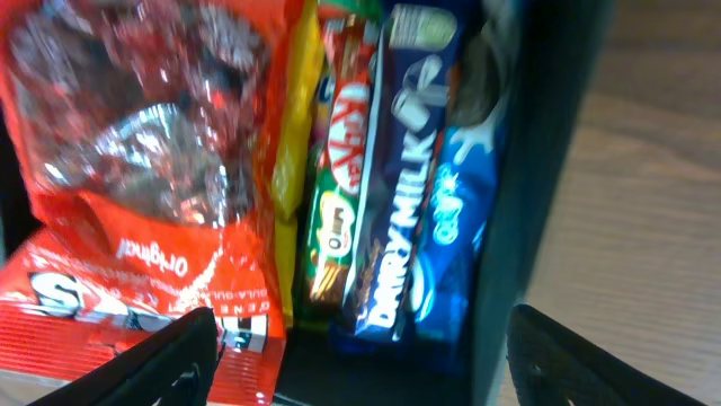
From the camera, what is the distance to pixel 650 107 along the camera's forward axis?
0.523 feet

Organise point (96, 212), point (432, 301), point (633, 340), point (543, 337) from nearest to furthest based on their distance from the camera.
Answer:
point (543, 337)
point (96, 212)
point (432, 301)
point (633, 340)

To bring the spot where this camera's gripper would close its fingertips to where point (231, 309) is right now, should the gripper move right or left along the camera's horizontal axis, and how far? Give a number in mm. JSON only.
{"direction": "left", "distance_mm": 46}

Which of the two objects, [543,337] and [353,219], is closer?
[543,337]

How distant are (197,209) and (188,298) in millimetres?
34

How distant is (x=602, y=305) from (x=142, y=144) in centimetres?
21.6

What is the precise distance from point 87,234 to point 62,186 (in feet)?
0.059

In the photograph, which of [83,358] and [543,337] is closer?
[543,337]

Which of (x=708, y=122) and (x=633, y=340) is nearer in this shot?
(x=708, y=122)

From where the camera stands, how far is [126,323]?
143mm

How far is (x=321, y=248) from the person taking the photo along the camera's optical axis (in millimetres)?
147

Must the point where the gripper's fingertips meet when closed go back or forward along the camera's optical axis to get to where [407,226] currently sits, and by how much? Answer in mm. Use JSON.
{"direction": "forward", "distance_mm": 43}

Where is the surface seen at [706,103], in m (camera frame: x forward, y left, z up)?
(0.155, -0.150, 0.042)

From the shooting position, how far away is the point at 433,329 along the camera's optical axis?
0.156m

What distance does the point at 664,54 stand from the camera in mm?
154

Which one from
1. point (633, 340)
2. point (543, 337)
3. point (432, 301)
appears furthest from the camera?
point (633, 340)

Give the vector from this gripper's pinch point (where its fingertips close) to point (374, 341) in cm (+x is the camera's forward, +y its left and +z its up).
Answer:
(5.8, -0.7, -2.4)

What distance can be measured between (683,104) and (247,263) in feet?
0.635

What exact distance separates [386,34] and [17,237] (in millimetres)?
148

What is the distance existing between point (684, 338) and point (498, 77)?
0.544 feet

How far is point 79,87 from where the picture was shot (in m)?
0.114

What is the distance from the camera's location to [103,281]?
13.2cm

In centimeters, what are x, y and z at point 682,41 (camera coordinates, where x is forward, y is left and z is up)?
(15.2, -13.6, 6.7)

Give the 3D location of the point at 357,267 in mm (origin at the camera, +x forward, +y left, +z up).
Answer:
(145, 0, -26)

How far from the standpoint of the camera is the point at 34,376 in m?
0.133

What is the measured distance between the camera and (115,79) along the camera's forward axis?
0.115m

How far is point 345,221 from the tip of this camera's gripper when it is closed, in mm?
54
